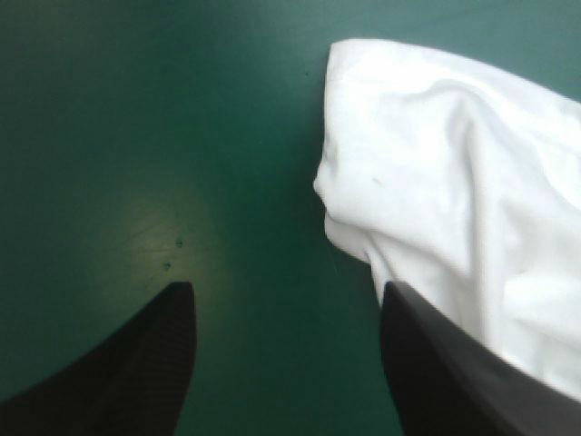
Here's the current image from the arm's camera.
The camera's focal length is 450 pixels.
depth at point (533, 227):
19.5 centimeters
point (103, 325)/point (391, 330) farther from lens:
Point (103, 325)
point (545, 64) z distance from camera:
20.5 centimeters
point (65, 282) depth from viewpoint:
24.5 centimeters
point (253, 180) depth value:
22.6 centimeters
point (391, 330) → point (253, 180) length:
13.2 centimeters
